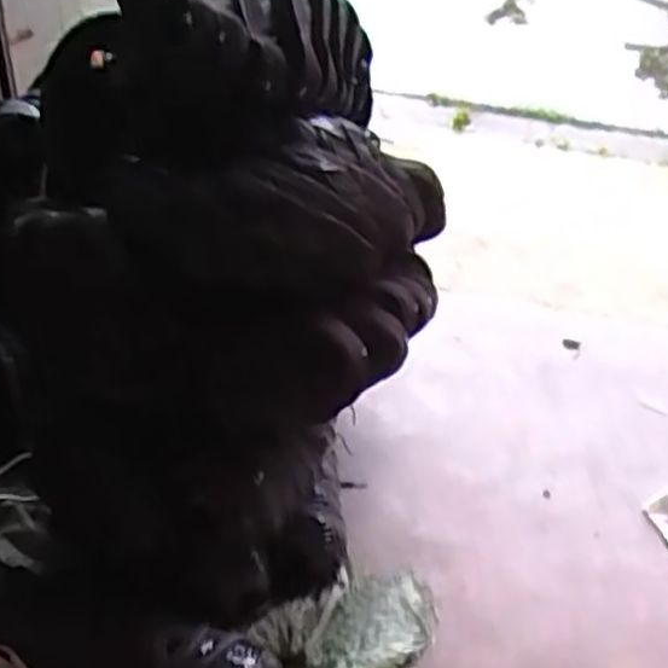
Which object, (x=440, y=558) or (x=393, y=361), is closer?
(x=393, y=361)

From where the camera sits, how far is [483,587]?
3.849ft

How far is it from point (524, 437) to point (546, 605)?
0.290 m

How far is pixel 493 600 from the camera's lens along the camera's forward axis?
115.5 centimetres

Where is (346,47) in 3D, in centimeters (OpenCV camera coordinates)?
(1.4, -32.9, 95.2)

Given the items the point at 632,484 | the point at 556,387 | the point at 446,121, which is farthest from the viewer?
the point at 446,121

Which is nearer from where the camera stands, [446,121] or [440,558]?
[440,558]

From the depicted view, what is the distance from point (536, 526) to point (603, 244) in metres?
0.914

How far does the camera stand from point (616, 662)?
1.075 meters

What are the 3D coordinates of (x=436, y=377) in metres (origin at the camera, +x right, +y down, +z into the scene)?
(0.179, 0.075, 1.438)

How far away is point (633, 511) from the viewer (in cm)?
128.6

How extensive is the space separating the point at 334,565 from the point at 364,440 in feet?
0.957

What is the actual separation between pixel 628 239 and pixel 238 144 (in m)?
1.371

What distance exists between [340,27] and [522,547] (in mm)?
770

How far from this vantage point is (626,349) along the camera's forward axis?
1638mm

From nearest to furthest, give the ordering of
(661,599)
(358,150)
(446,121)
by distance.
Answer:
1. (358,150)
2. (661,599)
3. (446,121)

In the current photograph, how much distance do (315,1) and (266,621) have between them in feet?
2.385

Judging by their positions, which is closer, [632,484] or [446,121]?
[632,484]

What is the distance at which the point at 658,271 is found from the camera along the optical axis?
1904mm

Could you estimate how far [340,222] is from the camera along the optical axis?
91.5 cm

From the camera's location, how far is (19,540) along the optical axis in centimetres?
110.6

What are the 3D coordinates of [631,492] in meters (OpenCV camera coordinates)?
(0.479, 0.255, 1.320)

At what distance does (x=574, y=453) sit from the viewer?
136.0 centimetres
